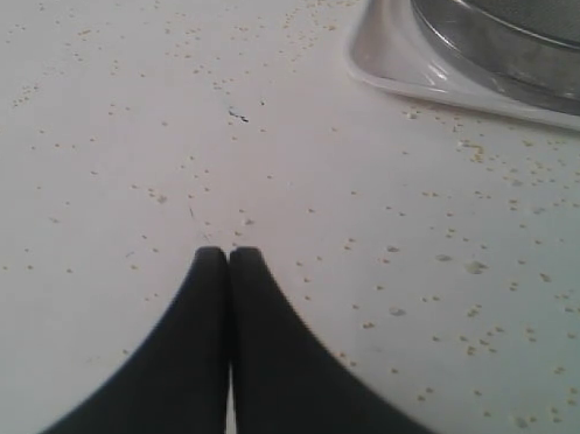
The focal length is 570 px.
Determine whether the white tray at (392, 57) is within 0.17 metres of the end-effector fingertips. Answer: no
